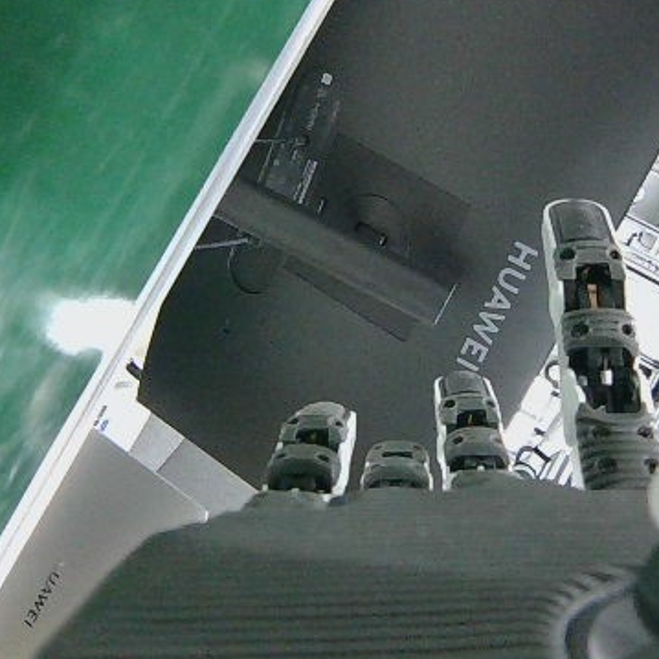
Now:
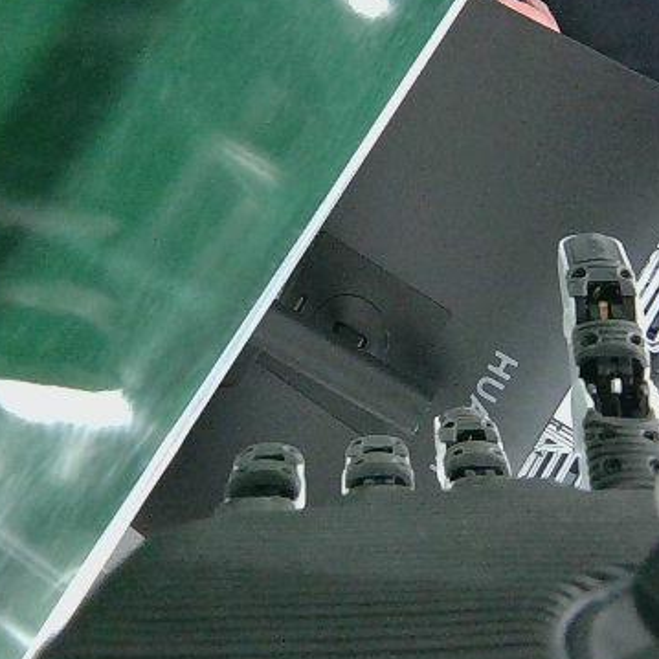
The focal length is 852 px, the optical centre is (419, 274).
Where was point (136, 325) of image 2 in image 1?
[77, 150]
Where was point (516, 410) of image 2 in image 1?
[538, 297]
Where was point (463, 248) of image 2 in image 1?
[476, 139]
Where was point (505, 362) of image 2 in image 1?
[525, 252]
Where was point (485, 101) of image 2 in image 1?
out of view
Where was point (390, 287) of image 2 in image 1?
[406, 184]
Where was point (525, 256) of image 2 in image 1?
[539, 141]
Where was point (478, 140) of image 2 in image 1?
[484, 27]
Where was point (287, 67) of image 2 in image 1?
out of view
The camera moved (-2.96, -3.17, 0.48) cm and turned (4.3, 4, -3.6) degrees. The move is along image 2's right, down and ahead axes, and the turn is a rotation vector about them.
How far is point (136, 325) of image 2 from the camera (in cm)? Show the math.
Match in image 1: (77, 150)
Lens distortion: small
Without the rotation = (77, 150) rotated by (-4.3, -4, 3.6) degrees = (16, 188)
Disparity in y = 188 - 325 = -137 px
Pixels from centre = 188 - 274 = -86 px
Depth = (focal length · move down - pixels from centre · move ahead) / disparity = (852 · (-3.17) - (-86) · 0.48) / (-137) = (-2700.84 - (-41.28)) / (-137) = -2659.56 / (-137) = 19.4 cm
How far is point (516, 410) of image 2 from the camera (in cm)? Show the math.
Match in image 1: (538, 297)
Lens distortion: small
Without the rotation = (538, 297) rotated by (-4.3, -4, 3.6) degrees = (475, 366)
Disparity in y = 366 - 410 = -44 px
Pixels from centre = 366 - 274 = 92 px
Depth = (focal length · move down - pixels from centre · move ahead) / disparity = (852 · (-3.17) - 92 · 0.48) / (-44) = (-2700.84 - 44.16) / (-44) = -2745 / (-44) = 62.4 cm
